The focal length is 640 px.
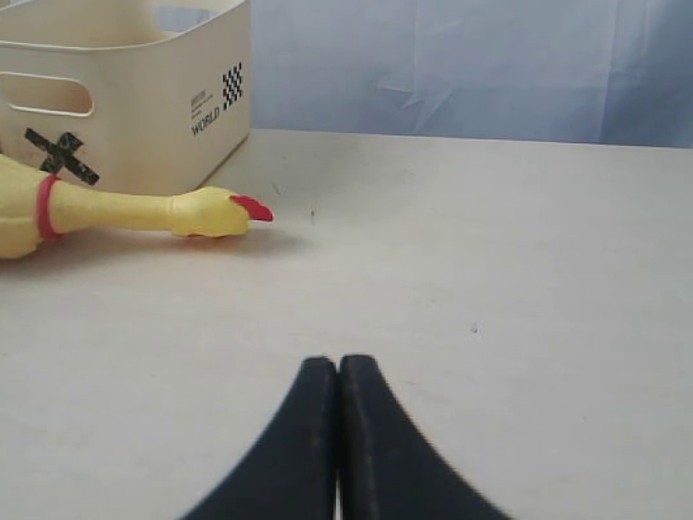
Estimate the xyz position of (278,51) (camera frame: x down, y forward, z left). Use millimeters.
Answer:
(-256, 777, 84)

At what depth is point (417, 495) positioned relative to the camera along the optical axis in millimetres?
73

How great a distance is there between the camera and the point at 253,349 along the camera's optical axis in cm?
40.5

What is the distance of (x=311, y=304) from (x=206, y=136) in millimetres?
212

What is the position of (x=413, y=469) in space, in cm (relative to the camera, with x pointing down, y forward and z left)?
(2.5, 8.0, -0.8)

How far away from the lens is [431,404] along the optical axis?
1.212 feet

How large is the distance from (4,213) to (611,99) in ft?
2.126

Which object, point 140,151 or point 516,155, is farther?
point 516,155

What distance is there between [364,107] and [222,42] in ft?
0.925

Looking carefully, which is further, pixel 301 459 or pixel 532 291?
pixel 532 291

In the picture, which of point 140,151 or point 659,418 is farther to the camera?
point 140,151

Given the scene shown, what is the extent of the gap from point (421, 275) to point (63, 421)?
0.828 ft

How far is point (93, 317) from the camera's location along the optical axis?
428 mm

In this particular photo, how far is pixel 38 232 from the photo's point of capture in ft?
1.505

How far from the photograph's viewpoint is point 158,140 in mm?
496

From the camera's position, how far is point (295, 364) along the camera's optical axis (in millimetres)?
394

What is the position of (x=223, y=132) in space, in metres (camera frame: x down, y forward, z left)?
(-0.121, 0.601, 0.116)

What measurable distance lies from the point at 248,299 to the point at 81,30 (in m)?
0.362

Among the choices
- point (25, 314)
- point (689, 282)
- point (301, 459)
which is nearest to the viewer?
point (301, 459)

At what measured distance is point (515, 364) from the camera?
397 mm

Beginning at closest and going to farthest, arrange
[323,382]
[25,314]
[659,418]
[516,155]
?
[323,382], [659,418], [25,314], [516,155]

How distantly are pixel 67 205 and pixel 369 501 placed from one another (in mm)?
444

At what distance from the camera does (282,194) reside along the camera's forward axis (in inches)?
22.62
